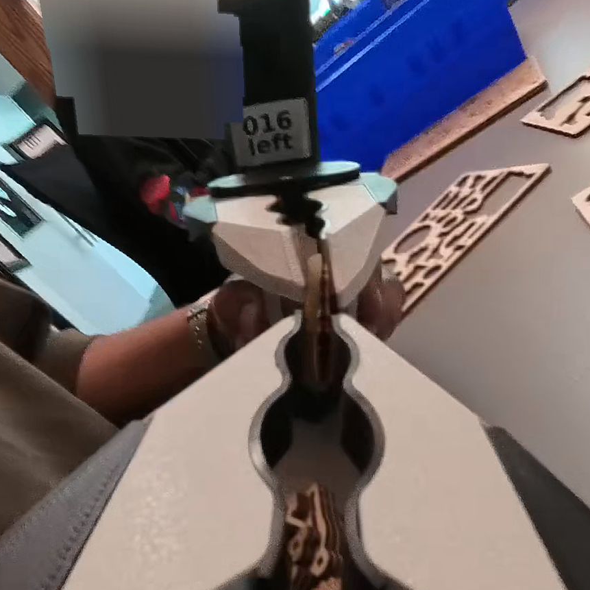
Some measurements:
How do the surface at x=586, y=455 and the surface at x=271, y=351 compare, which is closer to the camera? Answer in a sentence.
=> When the surface at x=586, y=455 and the surface at x=271, y=351 are compared by distance to the camera, the closer is the surface at x=271, y=351.
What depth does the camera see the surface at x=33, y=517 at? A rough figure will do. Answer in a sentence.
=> In camera coordinates, the surface at x=33, y=517 has a depth of 8 centimeters.
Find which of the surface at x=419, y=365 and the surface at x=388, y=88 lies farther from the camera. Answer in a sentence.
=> Between the surface at x=419, y=365 and the surface at x=388, y=88, the one lying at greater depth is the surface at x=388, y=88.
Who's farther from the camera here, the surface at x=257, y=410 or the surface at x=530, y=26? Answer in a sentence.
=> In terms of distance to the camera, between the surface at x=257, y=410 and the surface at x=530, y=26 the larger belongs to the surface at x=530, y=26.
